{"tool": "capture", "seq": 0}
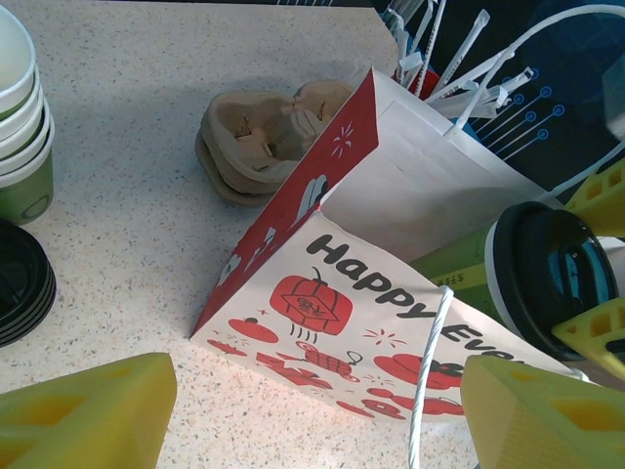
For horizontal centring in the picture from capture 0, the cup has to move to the right.
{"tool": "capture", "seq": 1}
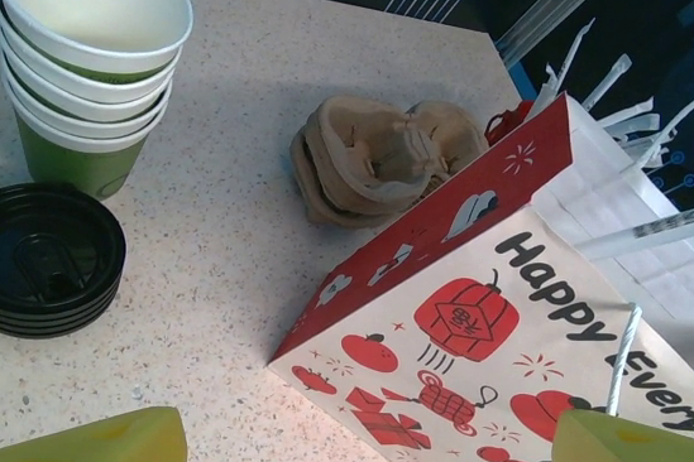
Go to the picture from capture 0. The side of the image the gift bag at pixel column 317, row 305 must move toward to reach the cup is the left.
